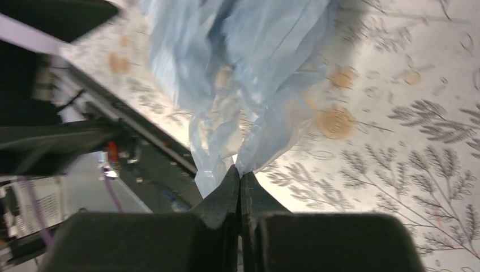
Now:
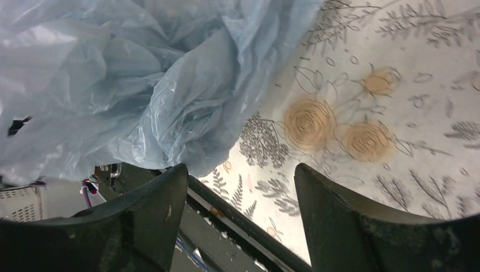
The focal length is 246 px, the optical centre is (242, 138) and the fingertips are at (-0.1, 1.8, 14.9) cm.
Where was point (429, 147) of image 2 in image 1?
[378, 126]
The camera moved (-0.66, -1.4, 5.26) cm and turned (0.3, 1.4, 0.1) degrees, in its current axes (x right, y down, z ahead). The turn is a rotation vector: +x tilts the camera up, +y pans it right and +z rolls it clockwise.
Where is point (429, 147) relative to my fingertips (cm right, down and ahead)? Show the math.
Match in image 1: (378, 126)
Lens distortion: small
Without the rotation = (378, 126) rotated by (-0.3, -1.4, -0.1) degrees = (370, 127)
Shift in x = 370 - 429 = -59 px
Pixels from centre = 370 - 242 = 128 px
Depth = (focal length × move right - pixels from centre × move ahead) / shift = (246 × (-0.66) - 128 × 5.26) / (-59) = (-162.36 - 673.28) / (-59) = -835.64 / (-59) = 14.2 cm
Right of the camera ≈ 11.0 cm
Down from the camera ≈ 0.5 cm
From the fingertips = (right, down, depth) - fingertips = (11.0, 0.5, 14.2) - (-0.1, 1.8, 14.9) = (11.1, -1.3, -0.7) cm
Would the fingertips close on that exact spot? no
